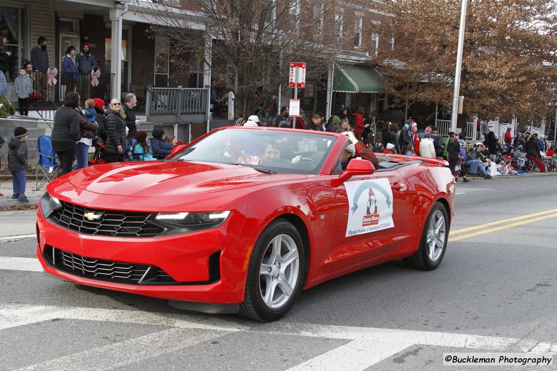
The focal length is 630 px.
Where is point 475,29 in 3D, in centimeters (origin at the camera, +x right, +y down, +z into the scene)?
(924, -732, 2939)

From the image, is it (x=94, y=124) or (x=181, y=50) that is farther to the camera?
(x=181, y=50)

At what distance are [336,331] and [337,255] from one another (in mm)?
905

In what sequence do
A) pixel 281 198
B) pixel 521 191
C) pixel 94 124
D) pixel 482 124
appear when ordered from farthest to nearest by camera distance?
pixel 482 124, pixel 521 191, pixel 94 124, pixel 281 198

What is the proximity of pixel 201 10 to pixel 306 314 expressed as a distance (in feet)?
50.2

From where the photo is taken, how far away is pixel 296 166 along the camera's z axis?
5754 millimetres

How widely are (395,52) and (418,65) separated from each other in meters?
1.62

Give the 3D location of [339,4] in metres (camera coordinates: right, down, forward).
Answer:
(2.03, -6.02, 20.88)

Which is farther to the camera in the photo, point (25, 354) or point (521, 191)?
point (521, 191)

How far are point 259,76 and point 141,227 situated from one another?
1522 cm

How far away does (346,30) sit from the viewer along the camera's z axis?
22688 millimetres

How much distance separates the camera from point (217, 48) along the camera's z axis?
19359 millimetres

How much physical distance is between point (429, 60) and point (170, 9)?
614 inches

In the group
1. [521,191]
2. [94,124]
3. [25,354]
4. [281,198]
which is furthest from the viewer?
[521,191]

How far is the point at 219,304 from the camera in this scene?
180 inches

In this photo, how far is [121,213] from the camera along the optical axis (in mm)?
4504

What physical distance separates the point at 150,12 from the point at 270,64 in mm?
4262

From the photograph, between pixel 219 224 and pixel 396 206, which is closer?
pixel 219 224

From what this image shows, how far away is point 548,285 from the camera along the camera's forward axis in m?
6.99

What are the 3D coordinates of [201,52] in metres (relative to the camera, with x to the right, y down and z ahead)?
(-2.43, -4.22, 19.94)

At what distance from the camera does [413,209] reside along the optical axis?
22.4ft

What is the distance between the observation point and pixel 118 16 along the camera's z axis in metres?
19.1

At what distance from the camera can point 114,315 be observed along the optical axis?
485 centimetres
